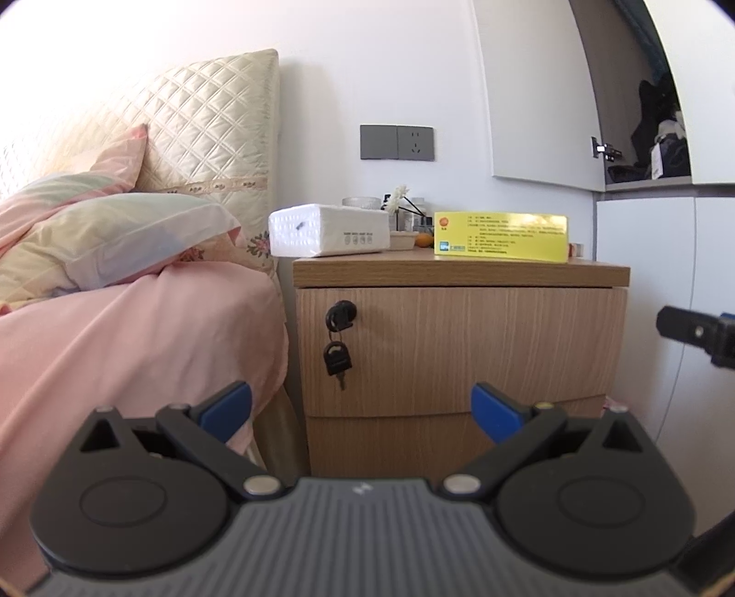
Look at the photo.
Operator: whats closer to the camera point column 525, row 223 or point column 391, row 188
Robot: point column 525, row 223
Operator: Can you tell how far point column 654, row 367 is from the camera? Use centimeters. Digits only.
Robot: 53.3
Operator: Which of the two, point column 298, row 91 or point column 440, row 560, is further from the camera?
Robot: point column 298, row 91
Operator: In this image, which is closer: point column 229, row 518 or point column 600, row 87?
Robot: point column 229, row 518
